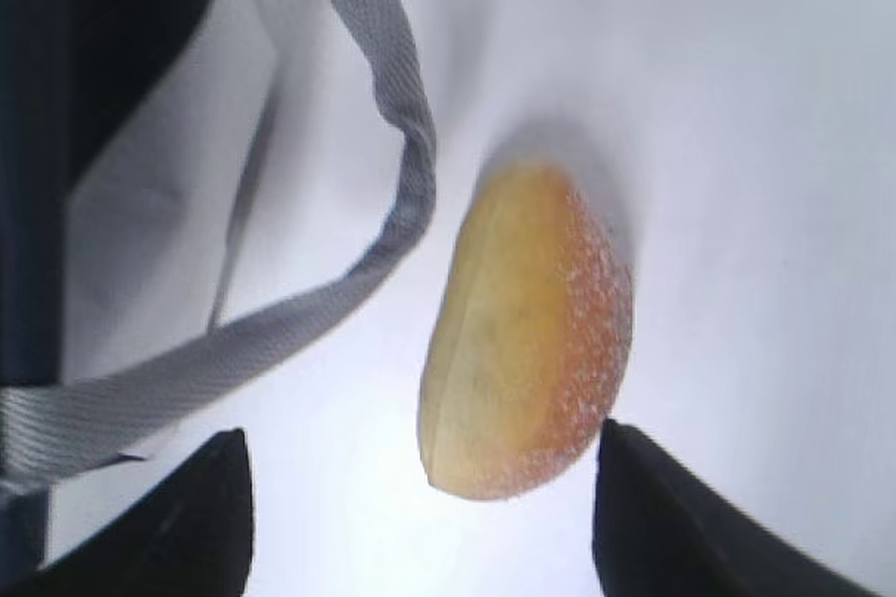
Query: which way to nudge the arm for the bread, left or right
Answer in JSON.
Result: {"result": "right"}
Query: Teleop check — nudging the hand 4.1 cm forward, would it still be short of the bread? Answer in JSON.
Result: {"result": true}
